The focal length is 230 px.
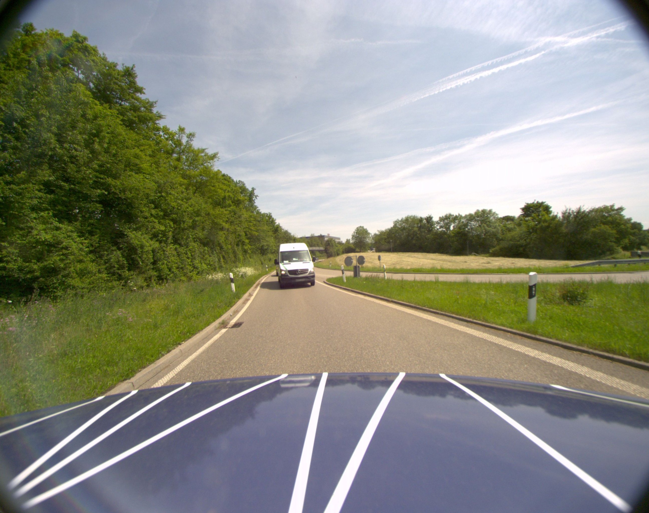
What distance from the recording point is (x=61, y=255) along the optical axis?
8.95m

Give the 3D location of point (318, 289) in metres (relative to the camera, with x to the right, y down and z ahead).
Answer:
(-0.41, 1.62, 12.32)

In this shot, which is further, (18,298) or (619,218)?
(619,218)

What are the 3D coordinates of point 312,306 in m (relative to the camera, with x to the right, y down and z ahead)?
(-0.46, 1.62, 7.79)

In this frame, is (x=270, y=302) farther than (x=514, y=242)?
No

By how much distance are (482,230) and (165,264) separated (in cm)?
5327

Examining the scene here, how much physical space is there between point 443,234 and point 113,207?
6181cm

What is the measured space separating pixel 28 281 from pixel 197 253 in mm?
10040

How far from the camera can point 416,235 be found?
217 feet

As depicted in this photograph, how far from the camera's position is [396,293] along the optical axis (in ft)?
28.5

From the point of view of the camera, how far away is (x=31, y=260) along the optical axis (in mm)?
8070

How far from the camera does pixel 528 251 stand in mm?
37283

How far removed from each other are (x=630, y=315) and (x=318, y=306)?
749cm

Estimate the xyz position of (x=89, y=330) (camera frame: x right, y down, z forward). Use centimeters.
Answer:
(-494, 149, 475)

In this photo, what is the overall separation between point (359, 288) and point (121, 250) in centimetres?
1288

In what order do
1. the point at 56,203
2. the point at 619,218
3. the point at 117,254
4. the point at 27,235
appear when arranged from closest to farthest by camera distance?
1. the point at 27,235
2. the point at 56,203
3. the point at 117,254
4. the point at 619,218

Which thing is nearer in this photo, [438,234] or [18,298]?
[18,298]

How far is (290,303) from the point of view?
28.0 ft

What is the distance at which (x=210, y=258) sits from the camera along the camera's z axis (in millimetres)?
21737

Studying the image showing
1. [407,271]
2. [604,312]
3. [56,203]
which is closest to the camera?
[604,312]

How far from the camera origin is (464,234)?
50.2 metres

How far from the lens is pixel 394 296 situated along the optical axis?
7.87m

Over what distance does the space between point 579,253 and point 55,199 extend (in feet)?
170
